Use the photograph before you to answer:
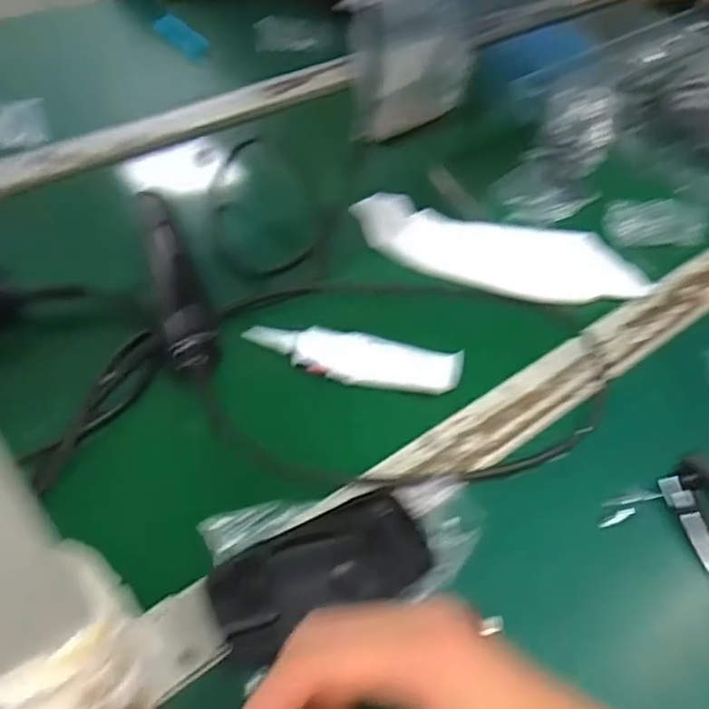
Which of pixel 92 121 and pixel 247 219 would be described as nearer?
pixel 247 219

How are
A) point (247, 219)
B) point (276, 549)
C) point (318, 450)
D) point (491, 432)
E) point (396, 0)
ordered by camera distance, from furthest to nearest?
point (396, 0) → point (247, 219) → point (318, 450) → point (491, 432) → point (276, 549)

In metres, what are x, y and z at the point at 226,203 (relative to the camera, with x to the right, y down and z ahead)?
(-0.113, -0.133, 0.590)

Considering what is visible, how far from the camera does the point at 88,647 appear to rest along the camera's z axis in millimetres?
244

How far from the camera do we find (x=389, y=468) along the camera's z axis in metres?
0.414

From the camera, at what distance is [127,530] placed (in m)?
0.422

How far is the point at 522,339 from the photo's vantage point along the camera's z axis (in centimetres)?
53.3

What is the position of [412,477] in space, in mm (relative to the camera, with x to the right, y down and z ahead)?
(35, 74, 402)

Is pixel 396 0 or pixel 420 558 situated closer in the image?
pixel 420 558

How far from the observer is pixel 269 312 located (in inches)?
20.34

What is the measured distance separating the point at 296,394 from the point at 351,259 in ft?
0.409

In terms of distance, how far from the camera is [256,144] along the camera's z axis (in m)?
0.645

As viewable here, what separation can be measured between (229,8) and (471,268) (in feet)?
1.769

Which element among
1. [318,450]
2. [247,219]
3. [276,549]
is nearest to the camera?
[276,549]

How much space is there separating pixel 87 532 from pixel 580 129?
58.9 cm

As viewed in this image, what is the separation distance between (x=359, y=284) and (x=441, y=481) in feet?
0.659

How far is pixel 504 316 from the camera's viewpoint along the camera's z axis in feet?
1.755

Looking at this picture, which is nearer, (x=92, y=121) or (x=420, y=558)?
(x=420, y=558)

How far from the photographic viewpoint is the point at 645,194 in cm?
71.0

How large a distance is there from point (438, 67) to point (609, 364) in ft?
1.261

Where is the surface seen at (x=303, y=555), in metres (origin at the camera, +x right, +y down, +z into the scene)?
(-0.027, 0.105, 0.352)

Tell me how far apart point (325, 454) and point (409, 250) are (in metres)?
0.179

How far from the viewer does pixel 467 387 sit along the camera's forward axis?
1.760 feet
